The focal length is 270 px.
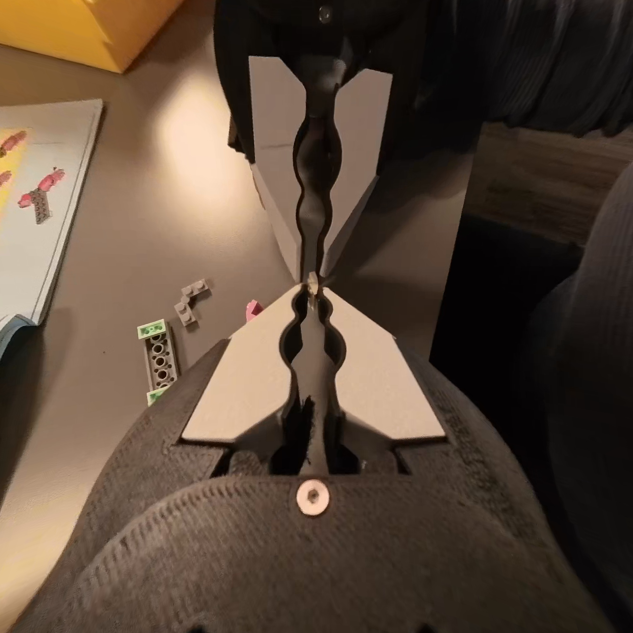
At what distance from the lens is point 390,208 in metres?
0.19

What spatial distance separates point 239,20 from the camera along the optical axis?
109mm

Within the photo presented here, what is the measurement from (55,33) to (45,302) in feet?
0.76

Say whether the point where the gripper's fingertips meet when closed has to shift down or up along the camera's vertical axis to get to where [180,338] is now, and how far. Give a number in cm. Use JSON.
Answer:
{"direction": "down", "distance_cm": 2.9}

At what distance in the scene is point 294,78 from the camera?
11.7 centimetres

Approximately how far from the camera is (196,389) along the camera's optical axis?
7.6cm

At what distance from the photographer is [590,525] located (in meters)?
0.14

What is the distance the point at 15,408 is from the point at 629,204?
373 millimetres

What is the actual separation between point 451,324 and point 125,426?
0.949 feet

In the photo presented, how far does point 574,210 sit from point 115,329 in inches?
55.95

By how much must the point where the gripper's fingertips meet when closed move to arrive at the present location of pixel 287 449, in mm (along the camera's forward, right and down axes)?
(-6, -16, 88)

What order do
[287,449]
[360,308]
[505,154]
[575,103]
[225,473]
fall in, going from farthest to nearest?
[505,154], [575,103], [360,308], [287,449], [225,473]

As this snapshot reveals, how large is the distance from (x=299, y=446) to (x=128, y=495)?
0.10 meters

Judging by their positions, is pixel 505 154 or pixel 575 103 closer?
pixel 575 103

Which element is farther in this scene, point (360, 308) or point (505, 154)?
point (505, 154)

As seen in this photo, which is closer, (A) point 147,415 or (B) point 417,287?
(A) point 147,415

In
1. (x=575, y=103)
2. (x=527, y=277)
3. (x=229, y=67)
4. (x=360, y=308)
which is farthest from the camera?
(x=527, y=277)

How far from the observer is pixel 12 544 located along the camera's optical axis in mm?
134

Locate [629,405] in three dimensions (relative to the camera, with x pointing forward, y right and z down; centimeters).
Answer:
(12.7, 15.0, 4.3)

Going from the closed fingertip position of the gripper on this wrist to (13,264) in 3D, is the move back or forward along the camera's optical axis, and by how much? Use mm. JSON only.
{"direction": "forward", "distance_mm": 29}

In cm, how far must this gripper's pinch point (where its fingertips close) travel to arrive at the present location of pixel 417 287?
6.9

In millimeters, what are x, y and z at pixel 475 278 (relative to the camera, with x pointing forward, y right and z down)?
(292, 175, -42)

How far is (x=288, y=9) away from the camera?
0.11 m

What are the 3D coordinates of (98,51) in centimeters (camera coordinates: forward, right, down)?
(22.0, -18.1, -22.0)

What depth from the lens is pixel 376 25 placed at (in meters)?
0.11

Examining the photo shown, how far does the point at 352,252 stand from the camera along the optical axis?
182 mm
